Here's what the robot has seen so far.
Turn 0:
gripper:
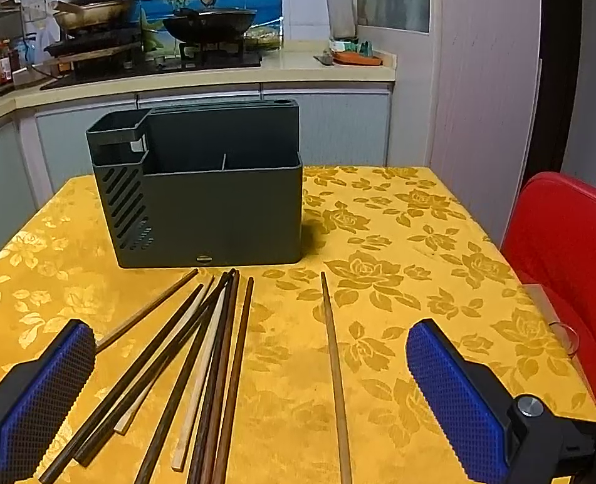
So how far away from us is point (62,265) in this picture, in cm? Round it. 41 centimetres
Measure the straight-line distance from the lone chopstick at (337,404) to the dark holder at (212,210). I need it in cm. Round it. 22 centimetres
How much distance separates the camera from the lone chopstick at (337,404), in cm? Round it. 27 centimetres
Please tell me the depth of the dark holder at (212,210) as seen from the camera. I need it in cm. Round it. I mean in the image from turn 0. 38 centimetres
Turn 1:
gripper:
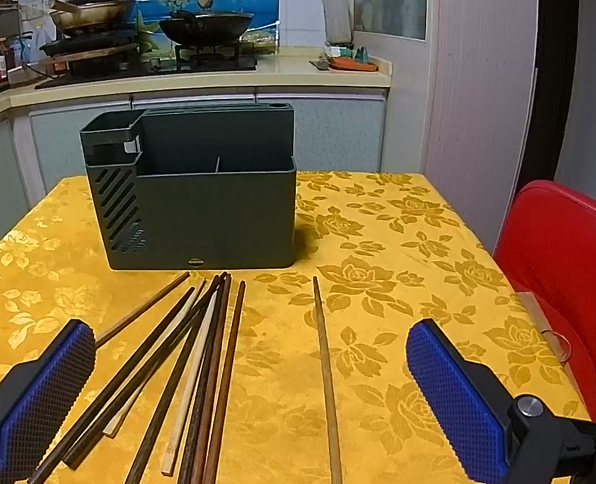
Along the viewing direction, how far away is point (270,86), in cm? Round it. 102 centimetres
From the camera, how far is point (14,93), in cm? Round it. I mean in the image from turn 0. 100 centimetres
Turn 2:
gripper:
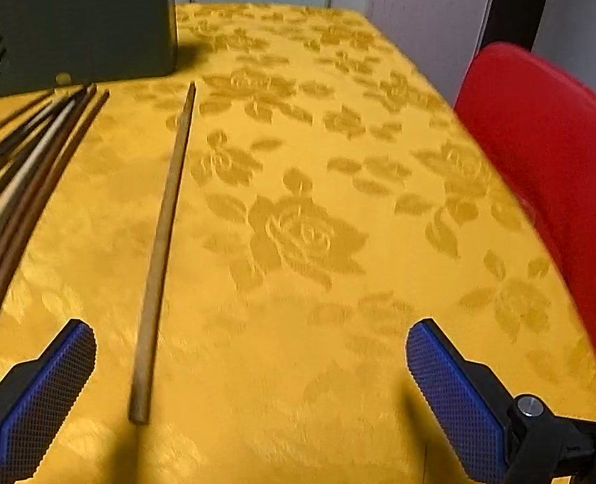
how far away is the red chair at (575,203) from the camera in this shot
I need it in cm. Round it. 54 centimetres
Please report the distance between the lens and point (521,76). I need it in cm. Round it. 58 centimetres
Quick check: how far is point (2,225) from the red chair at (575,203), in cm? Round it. 75 centimetres
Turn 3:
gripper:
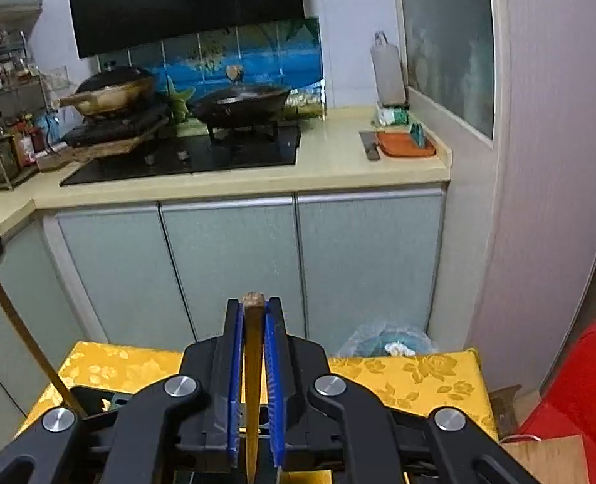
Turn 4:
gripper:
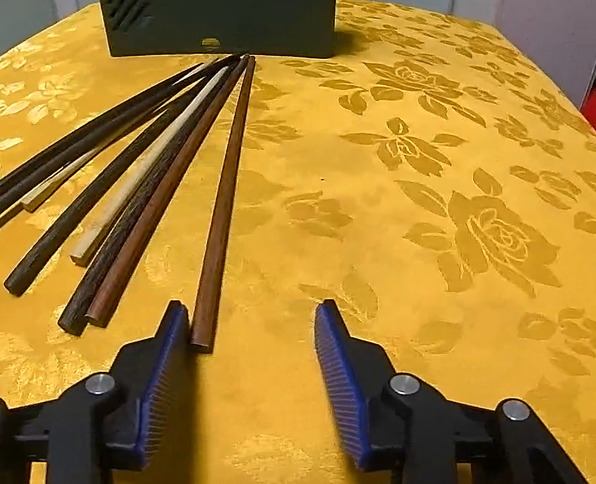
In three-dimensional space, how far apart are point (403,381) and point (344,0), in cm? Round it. 54 centimetres
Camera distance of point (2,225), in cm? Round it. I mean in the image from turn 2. 17 centimetres
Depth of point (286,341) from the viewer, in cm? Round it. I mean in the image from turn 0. 33 centimetres
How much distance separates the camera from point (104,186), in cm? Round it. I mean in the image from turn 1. 35 centimetres
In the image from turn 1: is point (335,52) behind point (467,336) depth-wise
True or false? True
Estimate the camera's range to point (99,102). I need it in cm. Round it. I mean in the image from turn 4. 24 centimetres
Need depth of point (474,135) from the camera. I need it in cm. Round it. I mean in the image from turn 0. 87 centimetres
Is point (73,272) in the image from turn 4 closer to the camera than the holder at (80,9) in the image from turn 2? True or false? True
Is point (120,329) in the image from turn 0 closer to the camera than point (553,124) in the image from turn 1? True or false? True
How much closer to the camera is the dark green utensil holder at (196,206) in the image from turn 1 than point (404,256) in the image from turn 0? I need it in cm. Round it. 7 centimetres
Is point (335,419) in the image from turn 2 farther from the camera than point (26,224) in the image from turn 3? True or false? False
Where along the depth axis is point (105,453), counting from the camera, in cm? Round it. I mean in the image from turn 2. 12 centimetres
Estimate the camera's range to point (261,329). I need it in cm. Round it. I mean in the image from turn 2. 16 centimetres
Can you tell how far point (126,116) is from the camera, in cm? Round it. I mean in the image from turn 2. 26 centimetres
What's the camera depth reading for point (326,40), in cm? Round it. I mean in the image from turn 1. 141 centimetres
